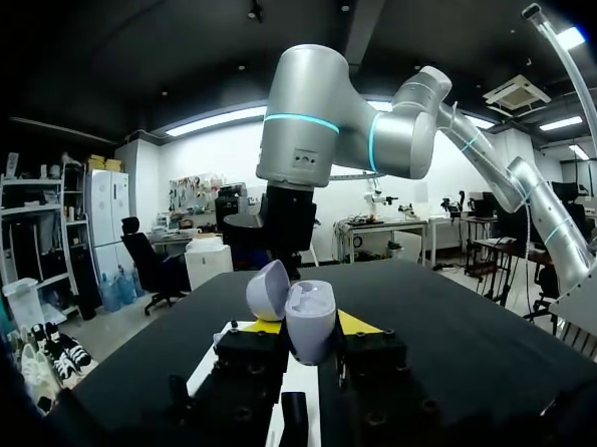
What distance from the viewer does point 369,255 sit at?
9.172ft

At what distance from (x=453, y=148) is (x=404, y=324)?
389.6 centimetres

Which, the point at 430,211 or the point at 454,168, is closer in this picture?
the point at 430,211

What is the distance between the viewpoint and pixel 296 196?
0.828 ft

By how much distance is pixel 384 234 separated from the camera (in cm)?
303.7

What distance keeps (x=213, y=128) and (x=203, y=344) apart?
146.00 inches

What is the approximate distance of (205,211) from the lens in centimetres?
320.1

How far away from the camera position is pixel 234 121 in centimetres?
314.5

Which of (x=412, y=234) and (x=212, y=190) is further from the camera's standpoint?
(x=212, y=190)

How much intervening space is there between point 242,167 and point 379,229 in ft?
7.313

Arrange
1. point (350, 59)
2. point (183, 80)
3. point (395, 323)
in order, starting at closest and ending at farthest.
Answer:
point (395, 323)
point (350, 59)
point (183, 80)

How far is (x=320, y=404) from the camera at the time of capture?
0.515 feet

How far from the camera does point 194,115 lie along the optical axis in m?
2.747

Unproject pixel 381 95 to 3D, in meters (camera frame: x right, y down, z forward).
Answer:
(1.162, -1.879, 2.496)

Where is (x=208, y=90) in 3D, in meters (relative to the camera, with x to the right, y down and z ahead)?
(-1.454, -2.089, 2.634)

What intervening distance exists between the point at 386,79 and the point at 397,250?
102.65 inches

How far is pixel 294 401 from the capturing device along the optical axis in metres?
0.126

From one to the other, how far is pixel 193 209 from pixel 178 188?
21.40 inches

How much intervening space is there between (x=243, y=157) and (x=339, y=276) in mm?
3010

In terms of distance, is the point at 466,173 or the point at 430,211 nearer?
the point at 430,211

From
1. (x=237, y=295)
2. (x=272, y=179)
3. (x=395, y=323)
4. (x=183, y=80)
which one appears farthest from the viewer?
(x=183, y=80)

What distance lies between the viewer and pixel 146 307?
1.821m

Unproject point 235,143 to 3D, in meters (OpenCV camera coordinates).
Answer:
(-1.042, -1.299, 3.180)
